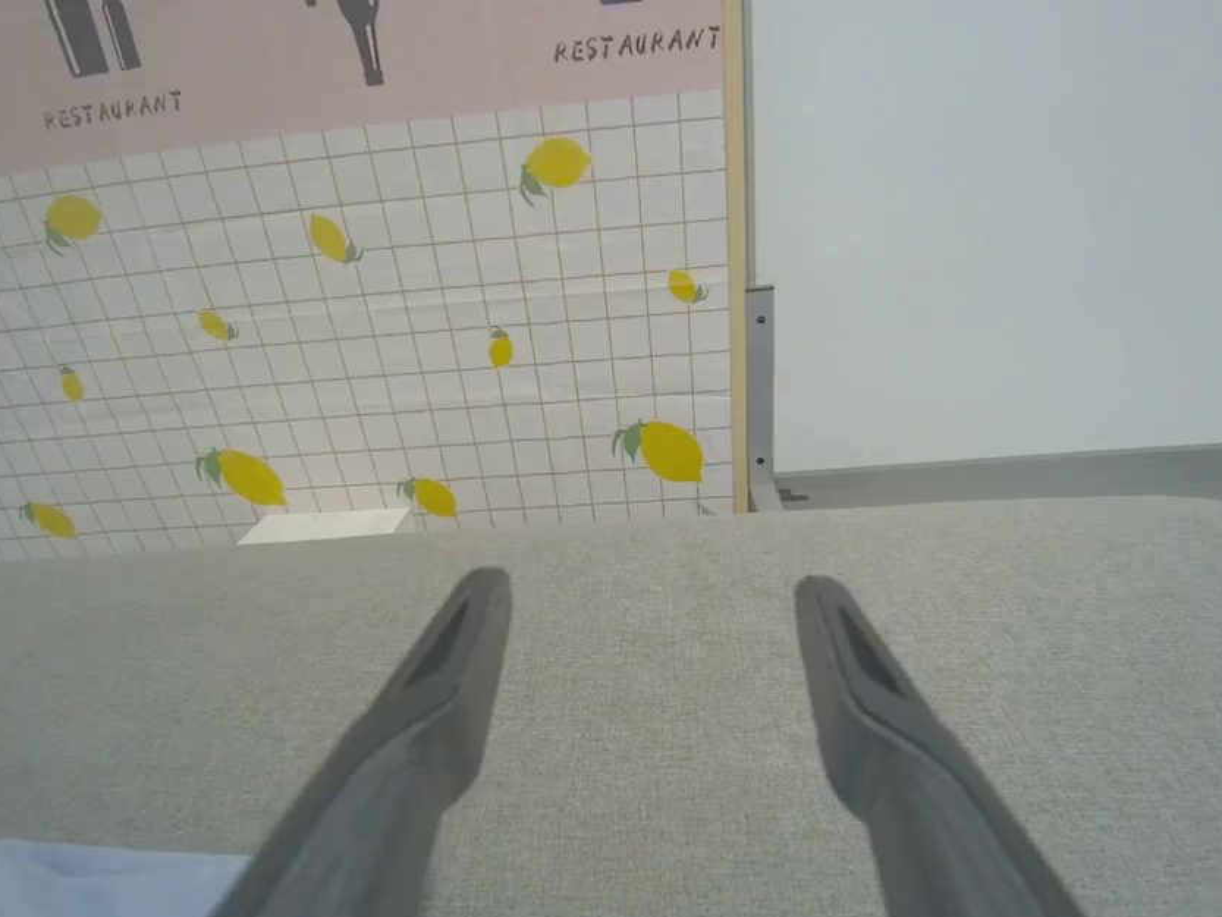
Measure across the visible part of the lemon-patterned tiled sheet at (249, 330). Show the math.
Real span ≈ 46.0 cm
Opposite edges: (237, 142), (261, 516)
Span in pixels = √((261 - 237)² + (516 - 142)²) = 375 px
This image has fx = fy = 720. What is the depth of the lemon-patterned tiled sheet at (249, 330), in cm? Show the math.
Depth = focal length · real span / span in pixels = 720 · 46.0 / 375 = 88.3 cm
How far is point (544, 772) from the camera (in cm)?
27.1
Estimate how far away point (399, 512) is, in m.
0.96
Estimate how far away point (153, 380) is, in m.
0.90
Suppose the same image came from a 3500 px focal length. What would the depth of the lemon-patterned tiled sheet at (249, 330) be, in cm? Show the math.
Depth = focal length · real span / span in pixels = 3500 · 46.0 / 375 = 429.3 cm
